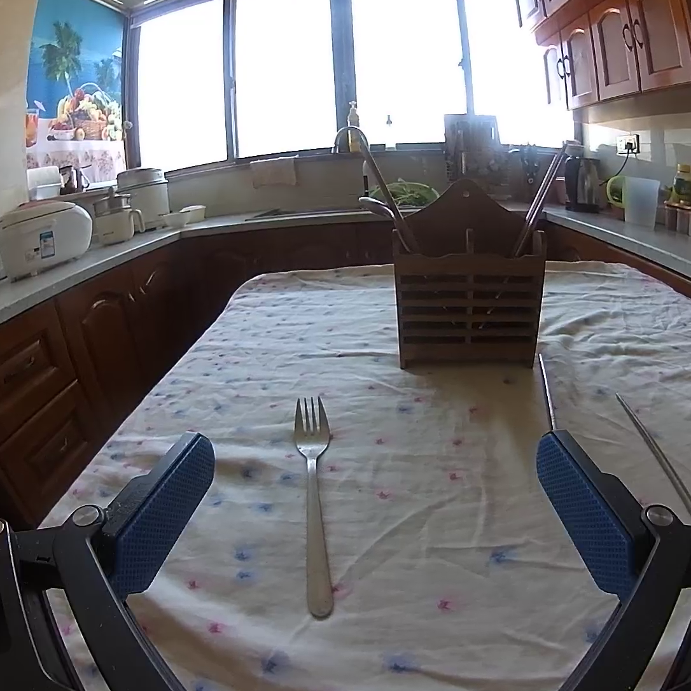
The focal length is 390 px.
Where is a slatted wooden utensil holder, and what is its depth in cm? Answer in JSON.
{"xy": [470, 303], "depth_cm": 36.4}
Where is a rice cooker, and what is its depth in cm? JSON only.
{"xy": [63, 228], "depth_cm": 92.1}
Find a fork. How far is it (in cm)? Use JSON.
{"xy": [311, 435], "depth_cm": 29.5}
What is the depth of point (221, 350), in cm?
45.0
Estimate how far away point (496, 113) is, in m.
1.845
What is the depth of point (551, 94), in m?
1.585
